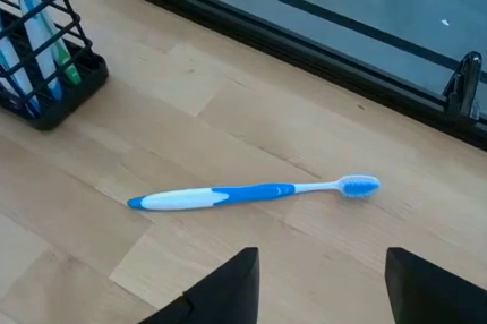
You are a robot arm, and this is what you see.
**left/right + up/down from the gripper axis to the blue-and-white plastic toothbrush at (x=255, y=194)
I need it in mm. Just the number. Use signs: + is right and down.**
-38, 33

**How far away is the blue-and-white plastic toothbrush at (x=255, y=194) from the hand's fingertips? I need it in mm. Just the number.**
163

